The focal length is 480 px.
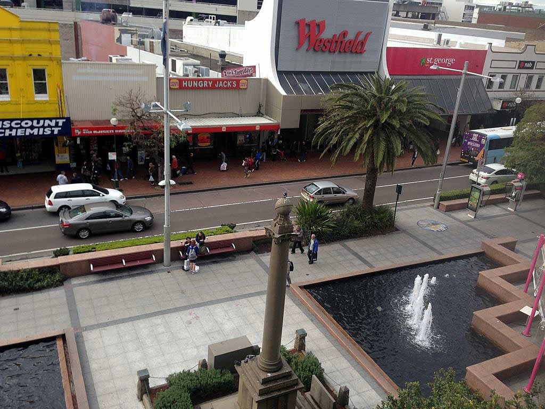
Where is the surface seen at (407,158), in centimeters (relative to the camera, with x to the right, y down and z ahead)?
(1105, -371, 3941)

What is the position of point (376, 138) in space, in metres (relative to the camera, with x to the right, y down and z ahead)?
(4.83, -3.09, 22.55)

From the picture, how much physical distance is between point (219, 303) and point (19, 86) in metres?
17.7

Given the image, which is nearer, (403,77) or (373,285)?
(373,285)

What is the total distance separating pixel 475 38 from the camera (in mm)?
57906

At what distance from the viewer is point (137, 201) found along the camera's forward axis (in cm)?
2688

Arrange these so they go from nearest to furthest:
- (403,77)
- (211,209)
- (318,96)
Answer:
(211,209) < (318,96) < (403,77)

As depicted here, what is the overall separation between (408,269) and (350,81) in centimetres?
2146

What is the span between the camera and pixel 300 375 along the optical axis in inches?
521

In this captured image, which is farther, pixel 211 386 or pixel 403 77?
pixel 403 77

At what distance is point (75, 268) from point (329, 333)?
980 cm

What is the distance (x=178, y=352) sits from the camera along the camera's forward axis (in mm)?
14672

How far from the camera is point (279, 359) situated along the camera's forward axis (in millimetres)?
10719

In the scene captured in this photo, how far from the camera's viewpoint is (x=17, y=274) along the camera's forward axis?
17.3 m

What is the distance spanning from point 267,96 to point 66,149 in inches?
562

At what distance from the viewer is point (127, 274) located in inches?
745

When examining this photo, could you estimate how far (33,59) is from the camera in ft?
85.8

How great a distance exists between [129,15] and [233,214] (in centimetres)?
5528

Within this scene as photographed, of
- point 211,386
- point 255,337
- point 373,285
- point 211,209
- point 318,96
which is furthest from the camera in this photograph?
point 318,96

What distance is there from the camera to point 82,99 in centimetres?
2853

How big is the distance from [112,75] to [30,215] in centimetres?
983

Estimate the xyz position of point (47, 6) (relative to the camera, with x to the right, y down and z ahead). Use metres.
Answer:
(-34.33, -30.12, 73.56)

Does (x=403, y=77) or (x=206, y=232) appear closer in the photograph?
(x=206, y=232)
